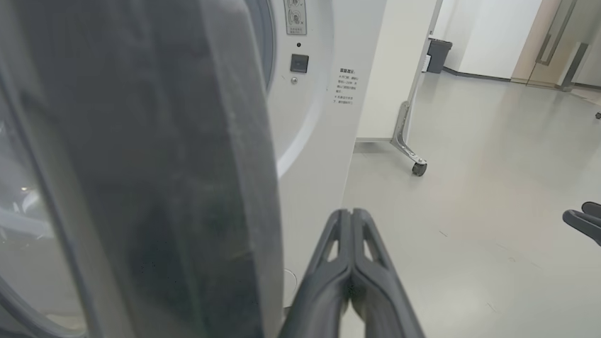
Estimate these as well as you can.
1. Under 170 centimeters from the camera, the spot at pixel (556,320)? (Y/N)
Y
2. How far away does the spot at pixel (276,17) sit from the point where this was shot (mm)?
It's 375 millimeters away.
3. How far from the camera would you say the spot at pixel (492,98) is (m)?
Looks like 2.502 meters.
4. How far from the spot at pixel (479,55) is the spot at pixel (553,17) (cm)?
About 82.2 centimeters, straight-line.
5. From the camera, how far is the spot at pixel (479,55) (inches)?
The spot at pixel (479,55) sits about 123.3 inches away.
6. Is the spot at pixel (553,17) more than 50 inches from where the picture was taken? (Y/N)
Y
